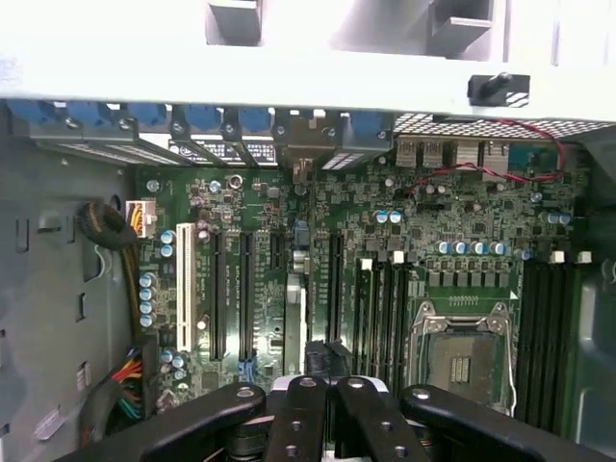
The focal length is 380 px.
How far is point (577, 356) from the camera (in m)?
0.282
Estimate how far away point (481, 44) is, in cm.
28.0
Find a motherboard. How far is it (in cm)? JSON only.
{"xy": [379, 259], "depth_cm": 25.2}
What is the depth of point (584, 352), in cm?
27.9
